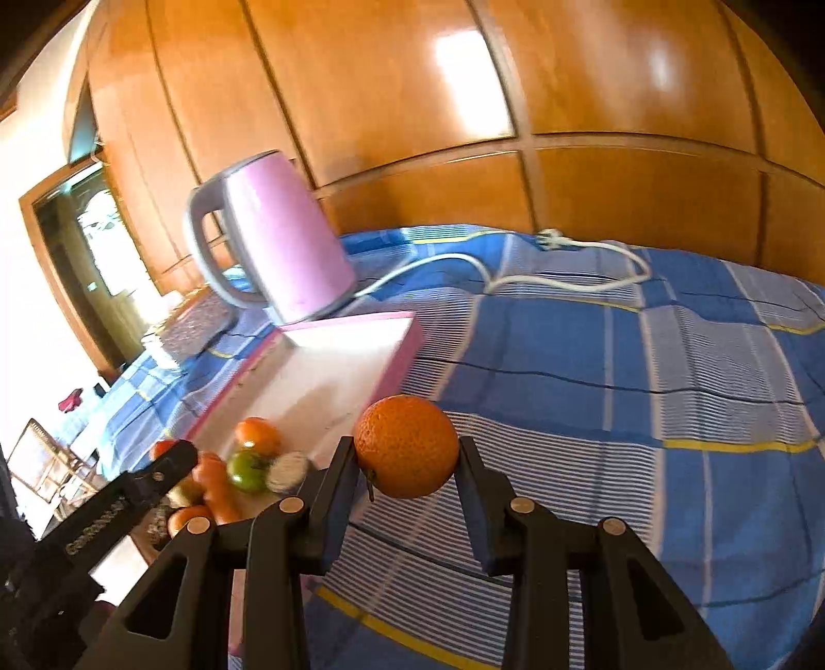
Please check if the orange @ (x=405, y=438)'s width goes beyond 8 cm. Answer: nope
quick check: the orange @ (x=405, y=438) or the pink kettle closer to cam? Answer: the orange
